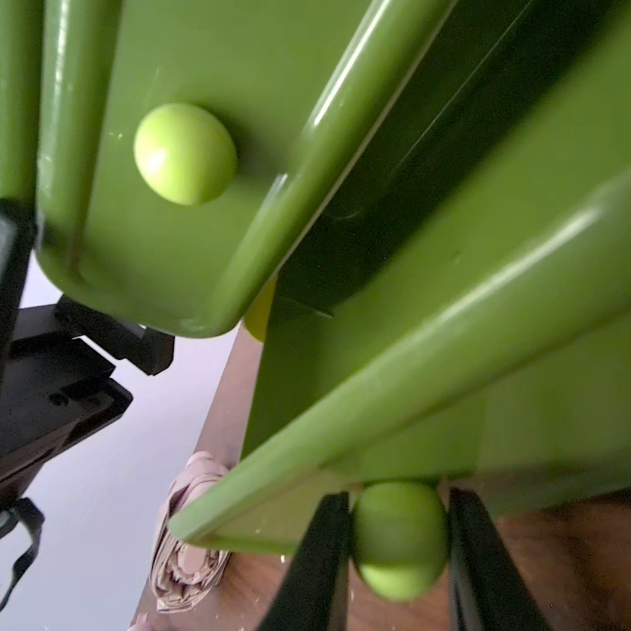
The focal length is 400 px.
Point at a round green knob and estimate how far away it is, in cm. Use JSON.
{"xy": [184, 146], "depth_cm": 9.2}
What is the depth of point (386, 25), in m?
0.085
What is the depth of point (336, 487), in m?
0.088
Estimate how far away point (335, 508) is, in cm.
8.5
